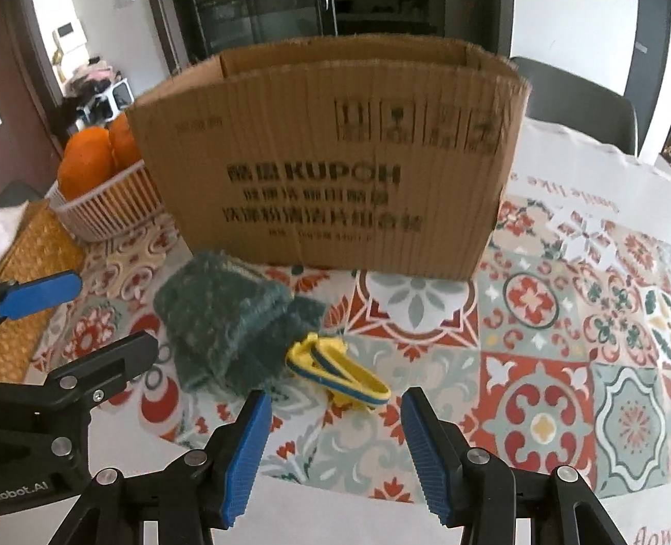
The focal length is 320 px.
What's the camera depth reading for the basket located at <109, 202>?
A. 52 cm B. 27 cm
Answer: B.
Quick check: how far is the cloth located at <227, 325> from the basket located at <109, 202>?
A. 4 cm B. 23 cm C. 13 cm D. 8 cm
Answer: B.
Estimate the real-world distance between the point at <390, 196> and the box located at <330, 166>.
A. 6 cm B. 2 cm C. 4 cm
Answer: C.
distance camera the box located at <330, 166>
A. 17 cm B. 29 cm
Answer: A.
Guess how far the point at <377, 200> is from the lens.
A. 30 cm B. 18 cm
Answer: B.
